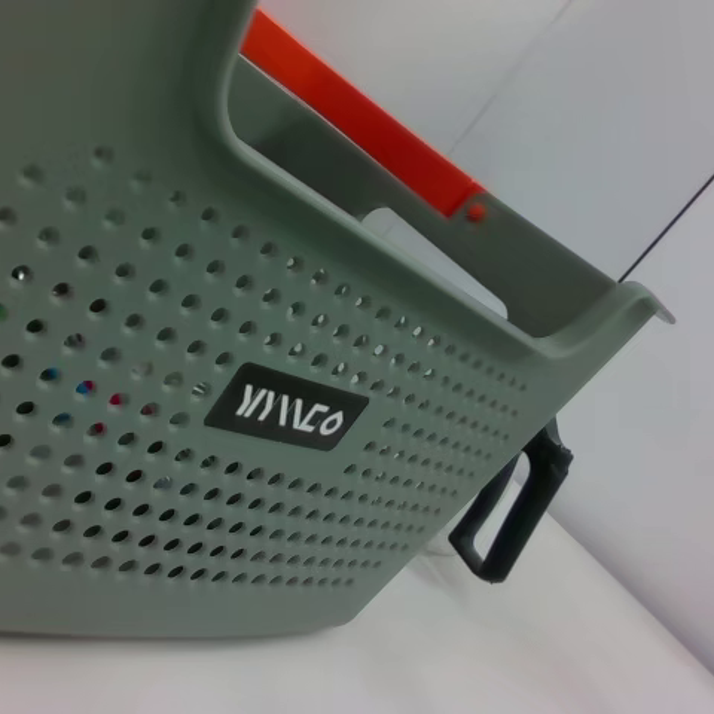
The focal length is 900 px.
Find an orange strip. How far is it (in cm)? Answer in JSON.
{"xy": [272, 51], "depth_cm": 47.7}
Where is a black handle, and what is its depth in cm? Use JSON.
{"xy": [551, 460], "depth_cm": 51.8}
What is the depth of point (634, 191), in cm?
80.7
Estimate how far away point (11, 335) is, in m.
0.19
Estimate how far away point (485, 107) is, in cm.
62.0
